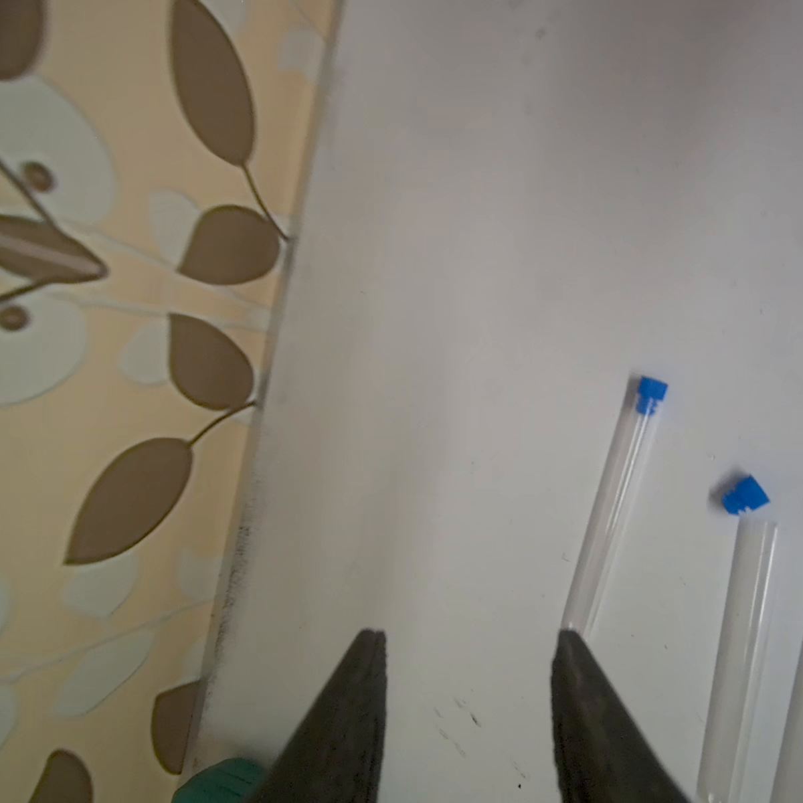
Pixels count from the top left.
For the blue stopper at pixel (651, 391) to line up with the gripper, a person would need to move it in this view to the left.
The correct sideways move for the gripper to avoid the test tube at pixel (633, 436) is to the left.
